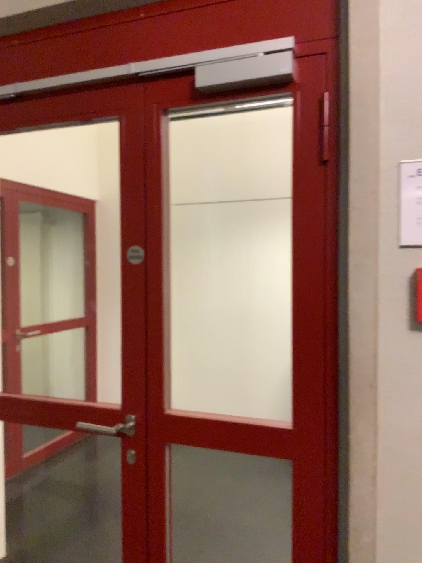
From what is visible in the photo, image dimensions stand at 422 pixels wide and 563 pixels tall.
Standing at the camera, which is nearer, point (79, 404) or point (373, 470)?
point (373, 470)

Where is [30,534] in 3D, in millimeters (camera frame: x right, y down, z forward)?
(-1029, 1486, 2713)

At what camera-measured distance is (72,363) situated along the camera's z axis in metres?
4.54

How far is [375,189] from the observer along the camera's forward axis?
1.21m

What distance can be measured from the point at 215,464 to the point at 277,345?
1.11 m

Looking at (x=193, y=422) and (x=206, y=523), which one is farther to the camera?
(x=206, y=523)

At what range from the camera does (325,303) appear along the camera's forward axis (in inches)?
50.7

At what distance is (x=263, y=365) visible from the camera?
4.16m

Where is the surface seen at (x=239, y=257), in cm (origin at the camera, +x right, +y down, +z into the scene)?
(26, -16, 422)

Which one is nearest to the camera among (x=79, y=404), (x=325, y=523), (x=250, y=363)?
(x=325, y=523)

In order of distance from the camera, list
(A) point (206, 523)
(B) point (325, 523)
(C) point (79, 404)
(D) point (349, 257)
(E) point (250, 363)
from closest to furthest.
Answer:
(D) point (349, 257)
(B) point (325, 523)
(C) point (79, 404)
(A) point (206, 523)
(E) point (250, 363)

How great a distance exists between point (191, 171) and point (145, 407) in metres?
3.18

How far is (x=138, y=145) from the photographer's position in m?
1.50

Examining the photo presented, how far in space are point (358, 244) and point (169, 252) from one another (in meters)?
3.27

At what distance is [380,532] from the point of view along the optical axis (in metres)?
1.22

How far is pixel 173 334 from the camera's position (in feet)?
14.4

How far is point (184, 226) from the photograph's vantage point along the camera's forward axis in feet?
14.4

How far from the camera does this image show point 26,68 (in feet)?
5.36

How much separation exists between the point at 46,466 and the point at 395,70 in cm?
338

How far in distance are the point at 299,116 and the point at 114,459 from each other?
3267mm

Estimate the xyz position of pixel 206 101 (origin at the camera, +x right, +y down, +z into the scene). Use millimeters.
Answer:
(-10, -518, 1406)

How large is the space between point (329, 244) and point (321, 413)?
47cm

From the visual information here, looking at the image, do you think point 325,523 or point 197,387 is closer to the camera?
point 325,523
